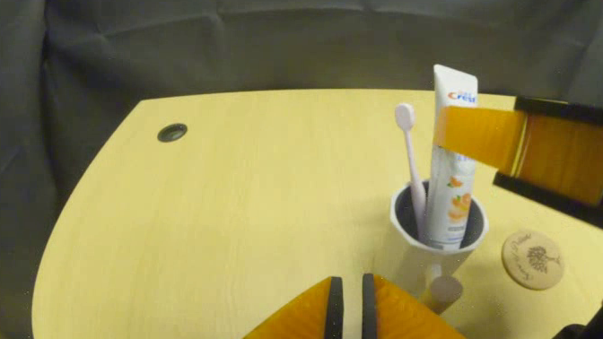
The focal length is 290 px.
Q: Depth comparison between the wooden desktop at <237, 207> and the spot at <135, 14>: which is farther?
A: the spot at <135, 14>
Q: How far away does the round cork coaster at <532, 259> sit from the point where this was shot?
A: about 25.9 cm
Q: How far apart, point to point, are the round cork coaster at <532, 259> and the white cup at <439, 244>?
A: about 20.0 cm
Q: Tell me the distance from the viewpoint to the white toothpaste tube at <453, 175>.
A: about 18.3 cm
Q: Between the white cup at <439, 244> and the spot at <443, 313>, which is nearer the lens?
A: the white cup at <439, 244>
